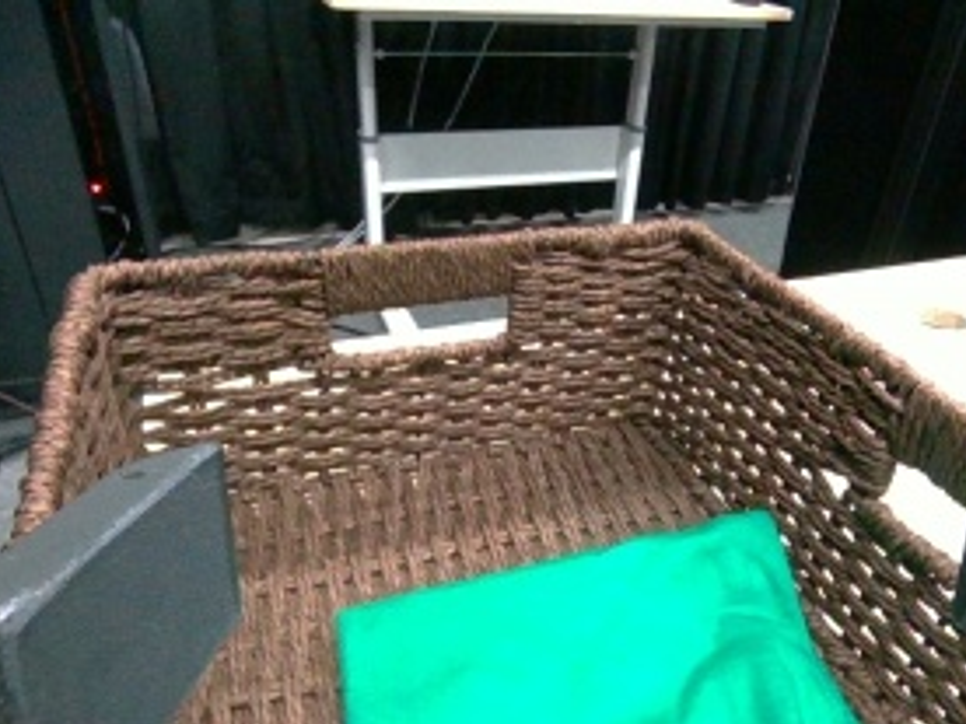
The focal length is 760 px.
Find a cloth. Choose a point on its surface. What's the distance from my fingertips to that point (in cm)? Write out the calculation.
Where the fingertips would meet: pixel (593, 470), depth ~ 11.4 cm
Cloth: pixel (610, 697), depth ~ 25.7 cm
Forward = object depth - fingertip depth = 25.7 - 11.4 = 14.3 cm
Right of the fingertips ~ 1.8 cm
Down from the fingertips ~ 8.7 cm
Total distance = sqrt(forward**2 + right**2 + down**2) = sqrt(14.3**2 + 1.8**2 + 8.7**2) = 16.8 cm
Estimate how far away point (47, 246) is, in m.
1.348
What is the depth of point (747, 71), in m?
2.516
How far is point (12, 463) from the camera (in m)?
1.425
